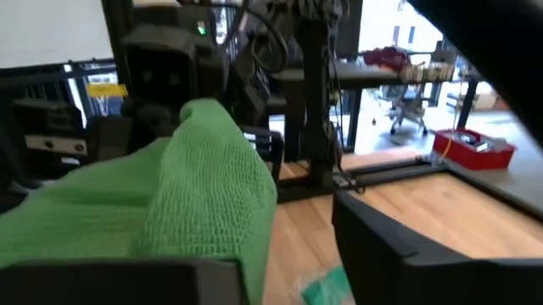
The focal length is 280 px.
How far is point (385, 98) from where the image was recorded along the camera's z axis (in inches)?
136.01

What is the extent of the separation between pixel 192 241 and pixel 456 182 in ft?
2.59

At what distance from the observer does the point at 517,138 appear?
10.339ft

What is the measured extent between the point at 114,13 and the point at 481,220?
75.1 cm

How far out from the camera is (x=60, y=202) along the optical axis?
0.10 metres

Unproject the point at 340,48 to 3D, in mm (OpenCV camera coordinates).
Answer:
(775, -1264, 3292)

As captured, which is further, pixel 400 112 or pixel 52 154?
pixel 400 112

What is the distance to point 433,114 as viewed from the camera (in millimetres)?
3540

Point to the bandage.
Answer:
[204,195]

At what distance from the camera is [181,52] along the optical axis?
0.18 m

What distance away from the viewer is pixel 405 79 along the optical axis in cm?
214.5

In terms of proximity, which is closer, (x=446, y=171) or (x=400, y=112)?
(x=446, y=171)

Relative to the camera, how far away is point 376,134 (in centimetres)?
324.8

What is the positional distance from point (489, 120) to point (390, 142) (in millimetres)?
1859

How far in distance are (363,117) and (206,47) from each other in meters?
3.60

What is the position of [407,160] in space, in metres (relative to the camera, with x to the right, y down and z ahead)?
(0.373, 0.020, 0.775)

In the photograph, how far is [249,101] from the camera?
295 millimetres

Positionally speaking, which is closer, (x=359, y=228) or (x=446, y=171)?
(x=359, y=228)
